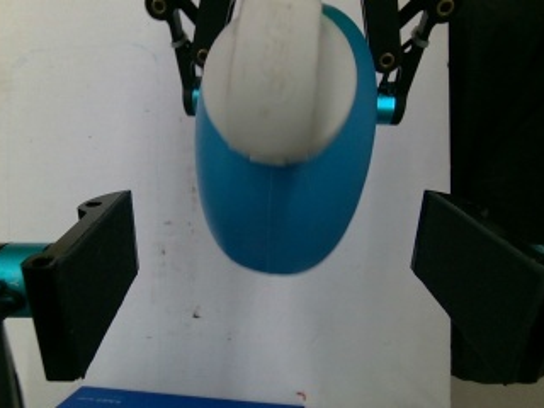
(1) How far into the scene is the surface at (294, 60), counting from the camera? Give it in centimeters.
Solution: 7.0
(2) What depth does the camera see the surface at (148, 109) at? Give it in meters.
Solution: 0.394
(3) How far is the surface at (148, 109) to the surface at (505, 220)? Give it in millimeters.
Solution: 387
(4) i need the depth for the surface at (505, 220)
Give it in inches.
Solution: 15.2
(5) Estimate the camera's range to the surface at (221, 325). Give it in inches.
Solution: 15.3
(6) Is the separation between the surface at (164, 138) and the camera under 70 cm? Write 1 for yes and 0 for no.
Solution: 1
